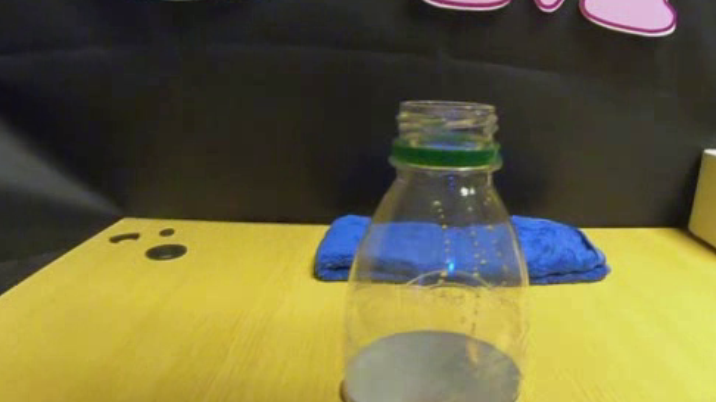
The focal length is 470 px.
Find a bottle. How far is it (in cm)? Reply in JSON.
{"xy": [435, 281], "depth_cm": 12.8}
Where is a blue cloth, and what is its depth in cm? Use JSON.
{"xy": [566, 259], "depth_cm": 50.8}
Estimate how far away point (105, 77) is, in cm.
47.3
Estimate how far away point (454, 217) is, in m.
0.128
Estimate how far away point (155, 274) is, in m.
0.459
